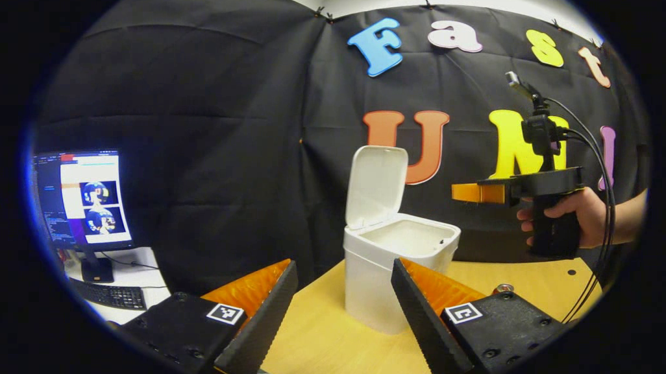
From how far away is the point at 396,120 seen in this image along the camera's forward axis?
2.267 feet

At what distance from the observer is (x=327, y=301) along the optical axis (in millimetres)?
505

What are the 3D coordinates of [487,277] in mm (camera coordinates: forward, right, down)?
(492, 507, 362)

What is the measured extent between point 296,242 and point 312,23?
3.990 ft

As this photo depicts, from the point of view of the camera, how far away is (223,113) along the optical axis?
60.1 centimetres

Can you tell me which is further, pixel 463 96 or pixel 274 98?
pixel 274 98

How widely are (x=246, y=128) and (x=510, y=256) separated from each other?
1115mm

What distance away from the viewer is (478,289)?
1.473 ft

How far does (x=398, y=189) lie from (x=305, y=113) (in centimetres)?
56.2

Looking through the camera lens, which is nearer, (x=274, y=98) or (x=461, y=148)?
(x=461, y=148)

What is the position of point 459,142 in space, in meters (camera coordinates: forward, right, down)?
(0.580, 0.416, -0.163)

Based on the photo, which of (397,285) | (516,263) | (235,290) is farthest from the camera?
(516,263)

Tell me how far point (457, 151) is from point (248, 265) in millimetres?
933

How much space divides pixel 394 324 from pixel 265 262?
25.34 inches

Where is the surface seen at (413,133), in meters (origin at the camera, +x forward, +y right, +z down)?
(0.664, 0.282, -0.214)

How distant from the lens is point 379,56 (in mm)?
682

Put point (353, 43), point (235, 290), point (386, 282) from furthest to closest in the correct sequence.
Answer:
point (353, 43)
point (386, 282)
point (235, 290)

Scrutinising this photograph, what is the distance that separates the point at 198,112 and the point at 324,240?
77.2 centimetres

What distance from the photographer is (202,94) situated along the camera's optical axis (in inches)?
20.53

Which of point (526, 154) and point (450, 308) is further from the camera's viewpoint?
point (526, 154)

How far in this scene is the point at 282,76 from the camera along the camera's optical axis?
0.716 m

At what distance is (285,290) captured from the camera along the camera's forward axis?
114mm

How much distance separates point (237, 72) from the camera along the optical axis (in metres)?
0.584
